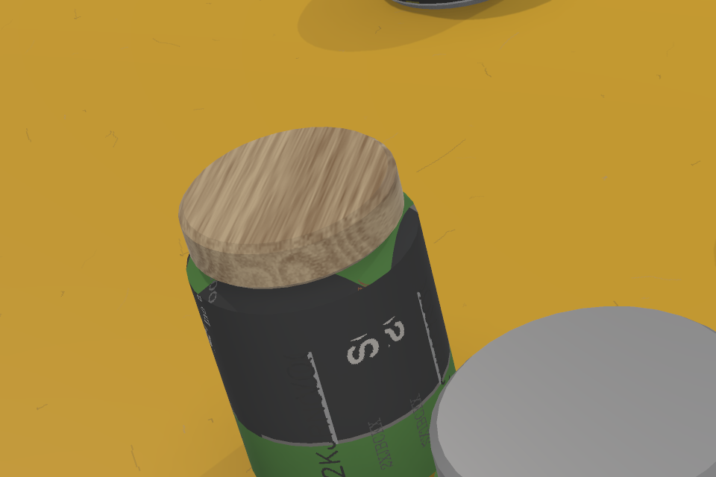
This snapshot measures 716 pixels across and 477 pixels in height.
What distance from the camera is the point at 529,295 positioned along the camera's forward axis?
0.567 m

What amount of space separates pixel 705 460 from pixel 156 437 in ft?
0.849

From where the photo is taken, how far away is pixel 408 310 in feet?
1.534

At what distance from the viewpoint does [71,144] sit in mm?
731

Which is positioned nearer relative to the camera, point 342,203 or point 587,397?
point 587,397

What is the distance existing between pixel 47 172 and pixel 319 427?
0.926ft

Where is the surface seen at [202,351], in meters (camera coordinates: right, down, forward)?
(-0.054, 0.039, 0.582)

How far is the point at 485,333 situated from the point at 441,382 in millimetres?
69

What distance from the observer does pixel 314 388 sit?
46.5 centimetres

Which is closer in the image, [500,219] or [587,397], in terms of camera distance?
[587,397]

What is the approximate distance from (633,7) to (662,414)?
40.8 cm

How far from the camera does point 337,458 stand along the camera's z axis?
0.480 meters

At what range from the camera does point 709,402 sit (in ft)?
1.118

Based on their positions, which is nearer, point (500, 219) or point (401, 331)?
point (401, 331)

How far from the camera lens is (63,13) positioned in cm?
85.1

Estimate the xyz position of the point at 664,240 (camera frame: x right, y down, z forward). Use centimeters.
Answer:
(10.5, 0.1, 57.6)

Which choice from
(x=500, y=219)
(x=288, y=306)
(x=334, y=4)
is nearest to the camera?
(x=288, y=306)

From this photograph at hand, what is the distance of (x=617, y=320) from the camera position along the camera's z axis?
0.369 metres

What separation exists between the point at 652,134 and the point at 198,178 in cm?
22.0

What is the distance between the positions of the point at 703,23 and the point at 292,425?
12.15 inches

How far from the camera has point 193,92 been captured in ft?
2.449

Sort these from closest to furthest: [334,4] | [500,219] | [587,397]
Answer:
[587,397] < [500,219] < [334,4]

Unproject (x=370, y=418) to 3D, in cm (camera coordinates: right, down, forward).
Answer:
(0.3, 5.1, 47.4)
